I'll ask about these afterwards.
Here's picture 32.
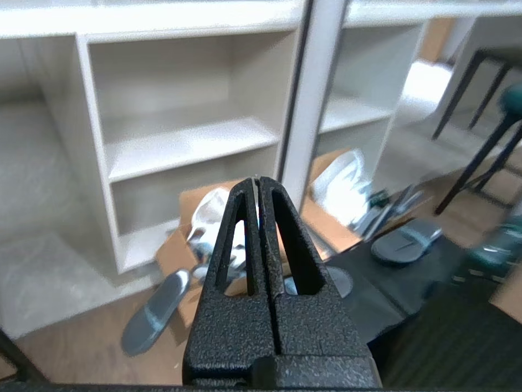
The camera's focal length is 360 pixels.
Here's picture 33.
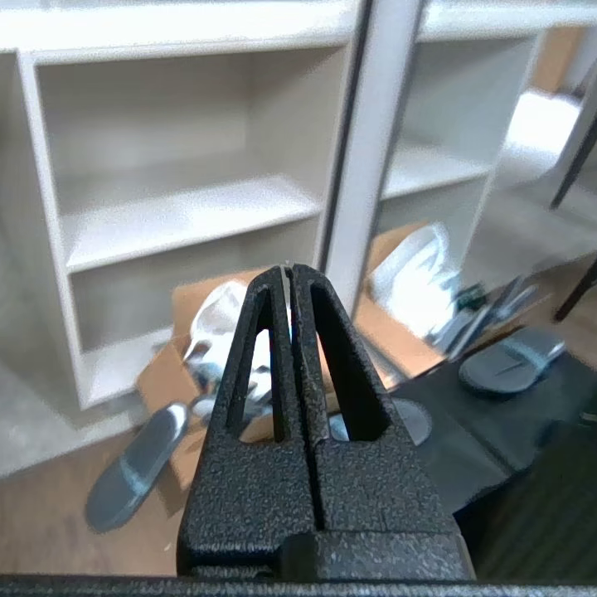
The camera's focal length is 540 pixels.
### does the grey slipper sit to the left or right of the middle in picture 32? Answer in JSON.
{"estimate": "left"}

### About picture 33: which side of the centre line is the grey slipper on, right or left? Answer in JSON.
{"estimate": "left"}

